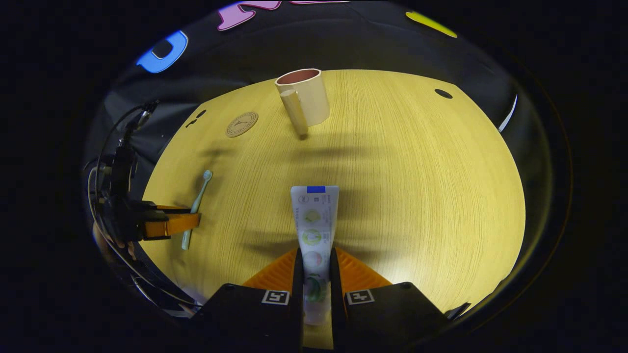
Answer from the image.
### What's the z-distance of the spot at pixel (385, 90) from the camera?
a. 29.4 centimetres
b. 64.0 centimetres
a

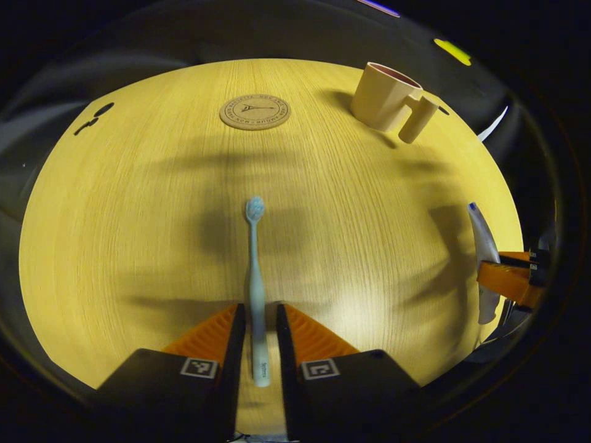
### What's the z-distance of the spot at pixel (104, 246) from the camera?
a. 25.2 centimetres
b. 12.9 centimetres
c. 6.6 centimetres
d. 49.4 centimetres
b

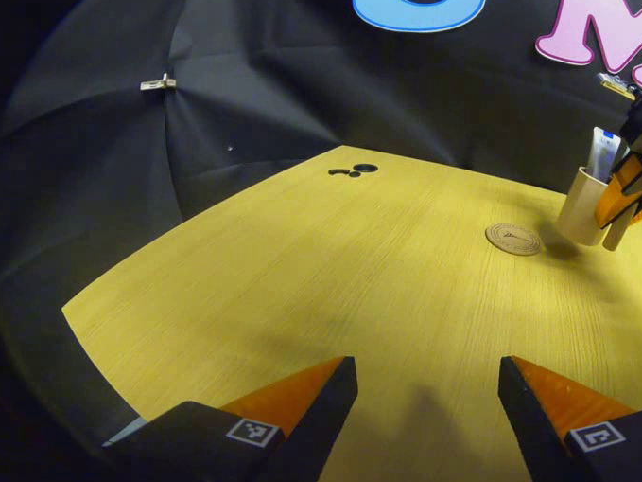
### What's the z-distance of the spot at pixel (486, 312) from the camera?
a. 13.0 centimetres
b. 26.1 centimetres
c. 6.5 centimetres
b

